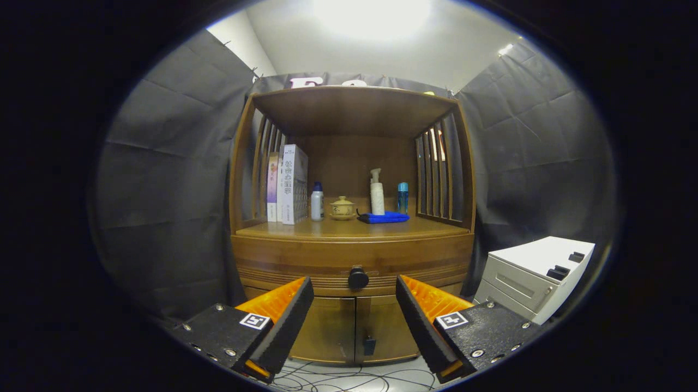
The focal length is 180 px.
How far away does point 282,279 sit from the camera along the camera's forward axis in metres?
0.32

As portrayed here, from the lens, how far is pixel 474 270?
0.97m

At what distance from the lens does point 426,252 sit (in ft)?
1.09

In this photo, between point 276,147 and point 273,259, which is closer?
point 273,259

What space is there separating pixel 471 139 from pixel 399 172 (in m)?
0.90

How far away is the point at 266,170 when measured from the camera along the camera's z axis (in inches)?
18.99

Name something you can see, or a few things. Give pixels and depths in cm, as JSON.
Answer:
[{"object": "drawer", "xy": [305, 260], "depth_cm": 31.9}, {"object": "wooden cabinet", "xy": [354, 326], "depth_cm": 31.9}, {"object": "pump bottle", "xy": [377, 191], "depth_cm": 59.7}, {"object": "folded blue cloth", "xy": [384, 216], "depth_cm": 51.1}, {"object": "white bottle", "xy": [317, 201], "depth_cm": 53.4}, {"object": "lidded ceramic cup", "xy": [342, 209], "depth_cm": 55.4}]

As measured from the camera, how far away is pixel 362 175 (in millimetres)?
681

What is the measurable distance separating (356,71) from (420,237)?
171.2cm

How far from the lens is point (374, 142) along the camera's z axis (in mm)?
682

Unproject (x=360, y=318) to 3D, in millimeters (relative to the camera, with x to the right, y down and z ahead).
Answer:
(16, 297, 321)

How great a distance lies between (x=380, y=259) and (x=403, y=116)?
469mm

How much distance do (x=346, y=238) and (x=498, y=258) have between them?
1.809 feet

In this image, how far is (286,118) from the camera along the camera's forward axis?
47.4cm

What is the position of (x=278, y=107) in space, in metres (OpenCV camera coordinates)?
(-0.207, -0.305, 0.396)

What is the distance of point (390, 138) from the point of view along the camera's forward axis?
68.5 cm

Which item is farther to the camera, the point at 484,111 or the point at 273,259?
the point at 484,111
